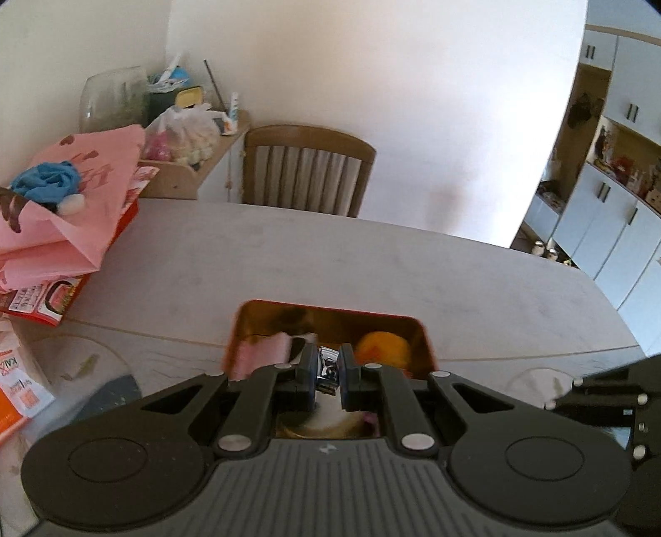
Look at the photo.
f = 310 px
When you look at this picture and think about how far things are from the camera, which would you say is nearer, the spot at 102,108 or the spot at 257,120? Answer in JSON.
=> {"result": "spot at 102,108"}
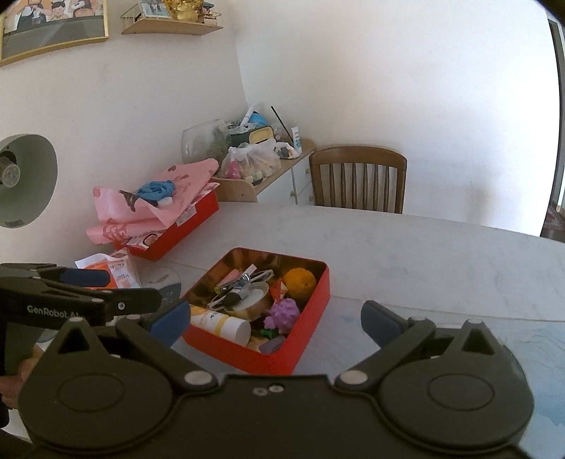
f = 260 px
When you look at this picture and think about how far things are from the camera, which would you say is nearer, the spot at 81,118 or the spot at 348,202? Answer in JSON.
=> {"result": "spot at 81,118"}
